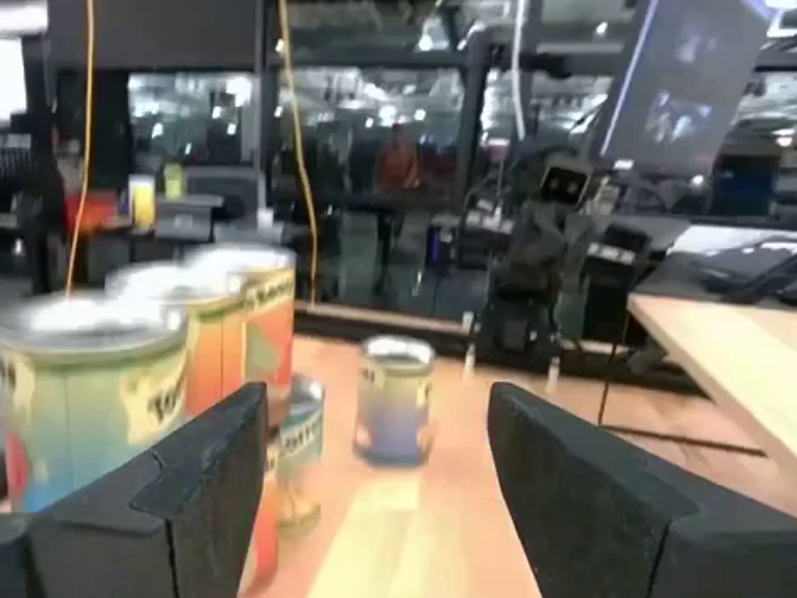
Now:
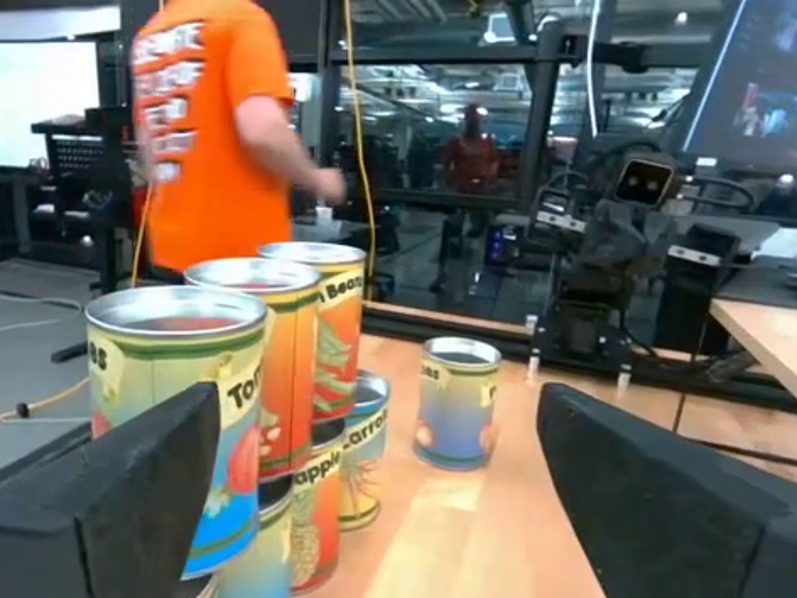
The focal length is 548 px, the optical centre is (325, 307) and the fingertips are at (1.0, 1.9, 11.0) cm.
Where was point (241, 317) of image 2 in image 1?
[160, 329]
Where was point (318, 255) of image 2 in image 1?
[245, 263]
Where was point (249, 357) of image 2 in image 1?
[169, 369]
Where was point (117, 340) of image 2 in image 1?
[27, 357]
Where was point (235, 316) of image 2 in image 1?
[154, 329]
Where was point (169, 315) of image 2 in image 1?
[85, 329]
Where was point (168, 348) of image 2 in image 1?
[82, 364]
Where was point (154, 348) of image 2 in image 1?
[67, 364]
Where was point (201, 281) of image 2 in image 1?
[120, 294]
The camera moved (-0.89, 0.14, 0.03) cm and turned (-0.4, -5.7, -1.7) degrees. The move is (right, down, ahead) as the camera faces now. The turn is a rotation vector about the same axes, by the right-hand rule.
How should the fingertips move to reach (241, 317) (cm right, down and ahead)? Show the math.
In image 1: (160, 329)
Lens distortion: small
With the camera's turn undone = (160, 329) rotated by (0.4, 5.7, 1.7) degrees = (217, 321)
Parallax in x = 217 - 241 = -24 px
Pixels from centre = 217 - 325 = -108 px
Depth = (focal length * move right - pixels from centre * move ahead) / parallax = (548 * (-0.89) - (-108) * 0.03) / (-24) = (-487.72 - (-3.24)) / (-24) = -484.48 / (-24) = 20.2 cm
Right of the camera = (x - centre x) * depth / focal length = (241 - 325) * 20.2 / 548 = -3.1 cm
Down from the camera = (y - centre y) * depth / focal length = (317 - 307) * 20.2 / 548 = 0.4 cm
From the fingertips = (right, down, depth) - fingertips = (-3.1, 0.4, 20.2) - (1.0, 1.9, 11.0) = (-4.1, -1.5, 9.2) cm
Would the fingertips close on that exact spot? no
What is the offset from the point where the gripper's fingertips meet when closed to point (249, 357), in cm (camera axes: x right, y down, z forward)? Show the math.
In image 1: (169, 369)
Lens distortion: small
With the camera's turn undone = (169, 369) rotated by (0.4, 5.7, 1.7) degrees = (225, 360)
Parallax in x = 225 - 249 = -24 px
Pixels from centre = 225 - 325 = -100 px
Depth = (focal length * move right - pixels from centre * move ahead) / parallax = (548 * (-0.89) - (-100) * 0.03) / (-24) = (-487.72 - (-3)) / (-24) = -484.72 / (-24) = 20.2 cm
Right of the camera = (x - centre x) * depth / focal length = (249 - 325) * 20.2 / 548 = -2.8 cm
Down from the camera = (y - centre y) * depth / focal length = (357 - 307) * 20.2 / 548 = 1.8 cm
From the fingertips = (right, down, depth) - fingertips = (-2.8, 1.8, 20.2) - (1.0, 1.9, 11.0) = (-3.8, -0.1, 9.2) cm
Would the fingertips close on that exact spot? no
